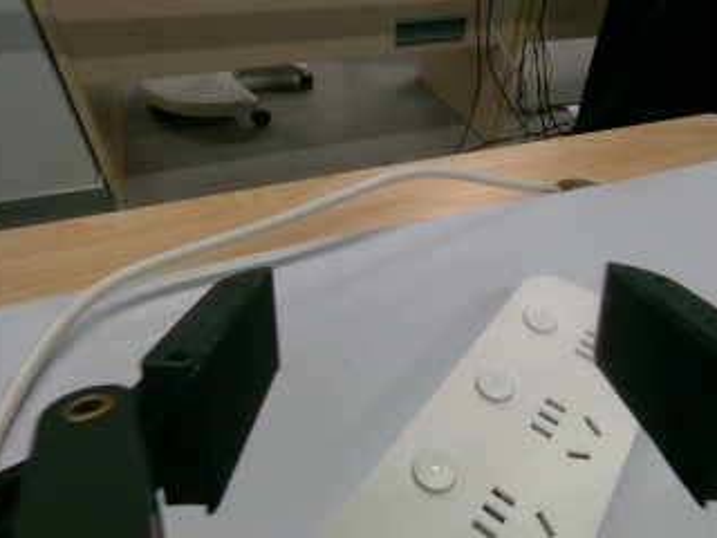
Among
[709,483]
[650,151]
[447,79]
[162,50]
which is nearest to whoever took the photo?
[709,483]

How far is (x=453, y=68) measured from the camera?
66.79 inches

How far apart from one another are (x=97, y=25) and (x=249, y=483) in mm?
1207

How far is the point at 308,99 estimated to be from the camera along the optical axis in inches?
73.29

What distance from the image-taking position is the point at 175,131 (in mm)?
1672

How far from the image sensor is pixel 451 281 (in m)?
0.266

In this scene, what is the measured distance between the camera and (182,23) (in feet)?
3.712

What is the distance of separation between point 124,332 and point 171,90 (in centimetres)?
161.4

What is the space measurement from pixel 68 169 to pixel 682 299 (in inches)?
56.45

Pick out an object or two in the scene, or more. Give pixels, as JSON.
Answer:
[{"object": "cable", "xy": [182, 254]}]

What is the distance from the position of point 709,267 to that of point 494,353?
0.589 feet

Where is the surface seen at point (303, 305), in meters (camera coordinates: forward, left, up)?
(0.252, 0.028, -0.019)

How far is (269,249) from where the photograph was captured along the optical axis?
0.962 feet

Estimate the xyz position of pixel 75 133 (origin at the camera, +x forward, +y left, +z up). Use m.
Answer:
(1.206, 0.680, 0.326)

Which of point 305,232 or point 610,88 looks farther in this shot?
point 610,88

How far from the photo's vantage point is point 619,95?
119.3 centimetres

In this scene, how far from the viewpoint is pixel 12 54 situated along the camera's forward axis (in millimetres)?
1063

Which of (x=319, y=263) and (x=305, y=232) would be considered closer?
(x=319, y=263)
